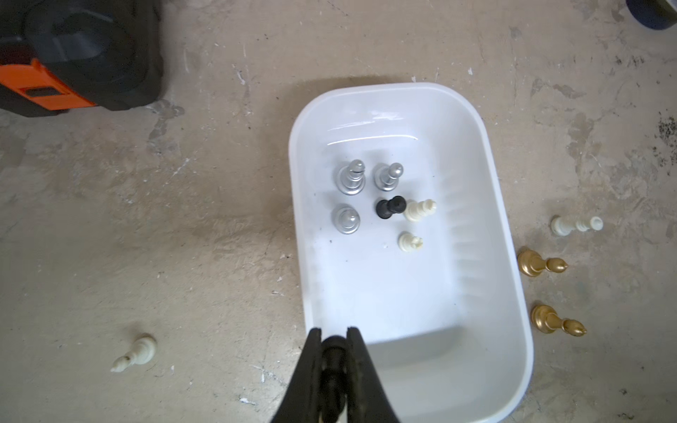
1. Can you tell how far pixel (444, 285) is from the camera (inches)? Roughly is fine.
Approximately 9 in.
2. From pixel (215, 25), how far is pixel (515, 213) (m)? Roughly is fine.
I get 0.38 m.
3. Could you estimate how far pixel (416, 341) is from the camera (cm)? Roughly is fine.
Its depth is about 23 cm.
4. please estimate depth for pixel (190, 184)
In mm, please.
235 mm from the camera.
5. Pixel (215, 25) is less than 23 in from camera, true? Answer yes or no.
yes
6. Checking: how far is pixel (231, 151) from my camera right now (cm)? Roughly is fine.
24 cm, roughly.
